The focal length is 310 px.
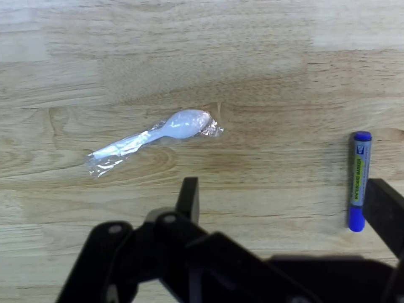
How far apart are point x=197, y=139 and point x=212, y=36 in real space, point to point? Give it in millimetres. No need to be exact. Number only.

115

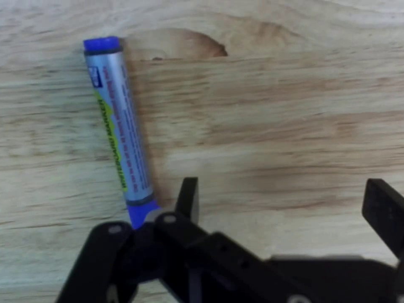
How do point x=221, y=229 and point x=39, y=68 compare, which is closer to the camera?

point x=39, y=68

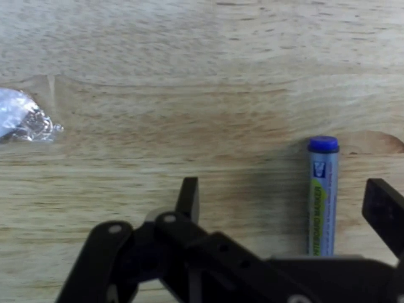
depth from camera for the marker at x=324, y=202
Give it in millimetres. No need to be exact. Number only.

186

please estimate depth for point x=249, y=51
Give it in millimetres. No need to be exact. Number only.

182

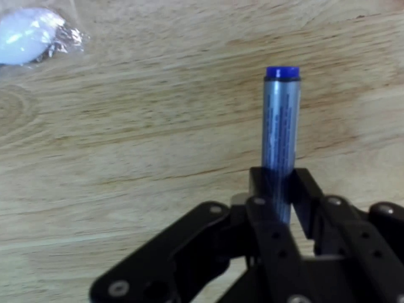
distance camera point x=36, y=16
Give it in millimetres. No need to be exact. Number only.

211

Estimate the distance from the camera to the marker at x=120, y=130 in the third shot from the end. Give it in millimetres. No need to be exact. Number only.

167

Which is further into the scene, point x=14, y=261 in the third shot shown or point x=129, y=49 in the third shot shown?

point x=14, y=261 in the third shot shown

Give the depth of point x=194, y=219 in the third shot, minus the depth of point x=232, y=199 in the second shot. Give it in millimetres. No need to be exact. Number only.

-69

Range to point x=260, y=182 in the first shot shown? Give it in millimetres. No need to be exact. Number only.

378

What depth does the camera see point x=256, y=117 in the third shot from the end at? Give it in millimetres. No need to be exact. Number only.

182

